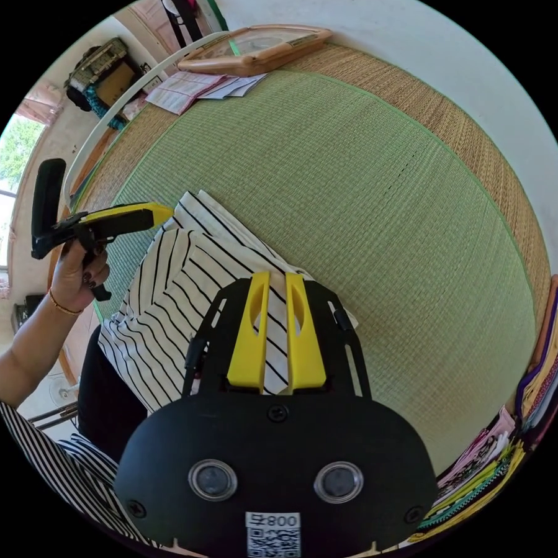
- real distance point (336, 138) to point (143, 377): 51 cm
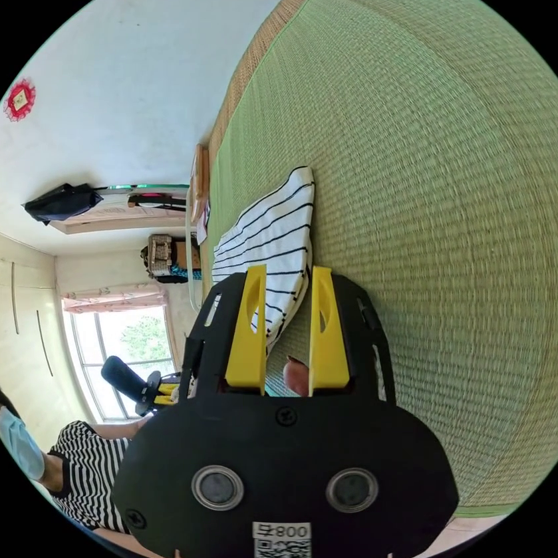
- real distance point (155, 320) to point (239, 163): 318 cm
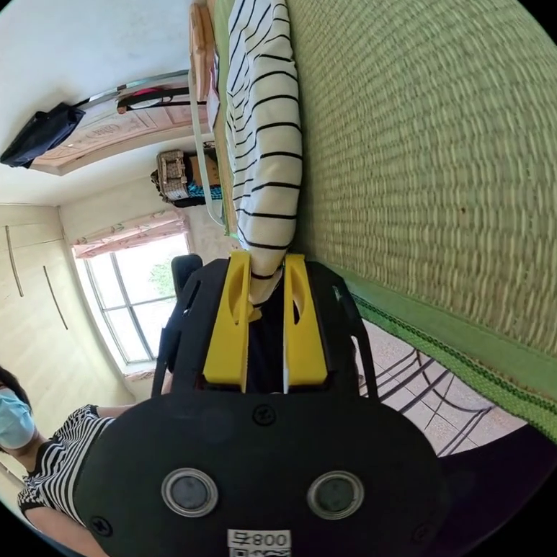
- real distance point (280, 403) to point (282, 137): 16 cm
